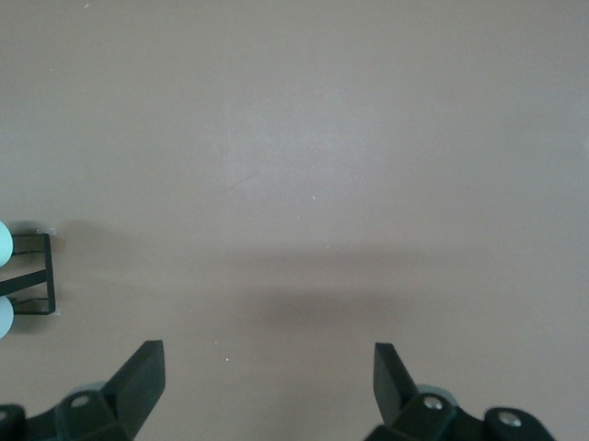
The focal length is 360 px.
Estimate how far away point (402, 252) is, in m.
0.557
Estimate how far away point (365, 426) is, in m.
0.584
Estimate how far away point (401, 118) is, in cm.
53.9
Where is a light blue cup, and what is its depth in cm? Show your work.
Location: (6, 245)
Opposite edges: (6, 228), (6, 263)
Size in the image = 263 - 228 = 35 px
Real size ~ 4.9 cm
Distance from the camera = focal length * real size / size in the image = 360 * 4.9 / 35 = 50.4 cm
